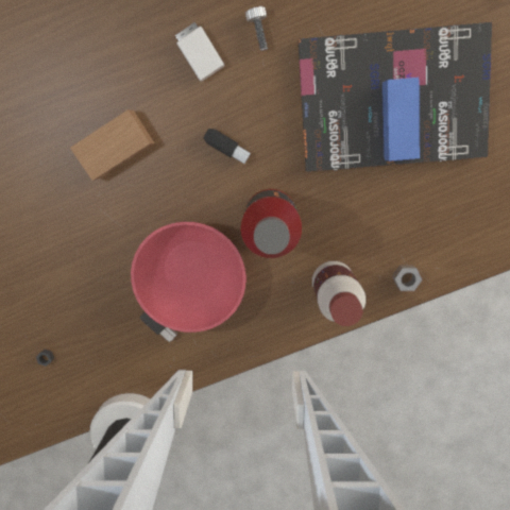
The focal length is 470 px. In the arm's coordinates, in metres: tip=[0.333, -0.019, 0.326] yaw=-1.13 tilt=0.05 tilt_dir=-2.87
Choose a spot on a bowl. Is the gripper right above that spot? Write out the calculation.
Bowl: at (188, 276)
Where the gripper would land: (256, 245)
Gap right in the image ≈ -0.078 m
Gap up in the image ≈ -0.064 m
Image right, in the arm's axes = (cos(yaw), sin(yaw)) = (cos(-1.13), sin(-1.13)) = (0.427, -0.904)
Image up, in the arm's axes = (-sin(yaw), cos(yaw)) = (0.904, 0.427)
Move = gap right × image right + gap up × image up = -0.078 × (0.427, -0.904) + (-0.064) × (0.904, 0.427) = (-0.091, 0.043) m
Goal = tip + move = (0.333, -0.019) + (-0.091, 0.043) = (0.242, 0.024) m
Distance to move = √((-0.091)² + 0.043²) = 0.101 m
Lined up (within 0.02 m)? 0.101 ≥ 0.02, so no
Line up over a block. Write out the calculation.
Block: at (112, 145)
Where the gripper would land: (256, 245)
Gap right in the image ≈ -0.149 m
Gap up in the image ≈ 0.079 m
Image right, in the arm's axes = (cos(yaw), sin(yaw)) = (cos(-1.13), sin(-1.13)) = (0.427, -0.904)
Image up, in the arm's axes = (-sin(yaw), cos(yaw)) = (0.904, 0.427)
Move = gap right × image right + gap up × image up = -0.149 × (0.427, -0.904) + 0.079 × (0.904, 0.427) = (0.008, 0.168) m
Goal = tip + move = (0.333, -0.019) + (0.008, 0.168) = (0.341, 0.149) m
Distance to move = √(0.008² + 0.168²) = 0.168 m
Lined up before moving (within 0.02 m)? 0.168 ≥ 0.02, so no
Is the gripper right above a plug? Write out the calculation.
Plug: at (225, 145)
Where the gripper would land: (256, 245)
Gap right in the image ≈ -0.034 m
Gap up in the image ≈ 0.080 m
Image right, in the arm's axes = (cos(yaw), sin(yaw)) = (cos(-1.13), sin(-1.13)) = (0.427, -0.904)
Image up, in the arm's axes = (-sin(yaw), cos(yaw)) = (0.904, 0.427)
Move = gap right × image right + gap up × image up = -0.034 × (0.427, -0.904) + 0.080 × (0.904, 0.427) = (0.058, 0.065) m
Goal = tip + move = (0.333, -0.019) + (0.058, 0.065) = (0.391, 0.046) m
Distance to move = √(0.058² + 0.065²) = 0.087 m
Lined up (within 0.02 m)? 0.087 ≥ 0.02, so no
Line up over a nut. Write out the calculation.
Nut: at (410, 284)
Where the gripper would land: (256, 245)
Gap right in the image ≈ 0.169 m
Gap up in the image ≈ -0.068 m
Image right, in the arm's axes = (cos(yaw), sin(yaw)) = (cos(-1.13), sin(-1.13)) = (0.427, -0.904)
Image up, in the arm's axes = (-sin(yaw), cos(yaw)) = (0.904, 0.427)
Move = gap right × image right + gap up × image up = 0.169 × (0.427, -0.904) + (-0.068) × (0.904, 0.427) = (0.011, -0.182) m
Goal = tip + move = (0.333, -0.019) + (0.011, -0.182) = (0.344, -0.201) m
Distance to move = √(0.011² + (-0.182)²) = 0.182 m
Lined up before moving (within 0.02 m)? 0.182 ≥ 0.02, so no
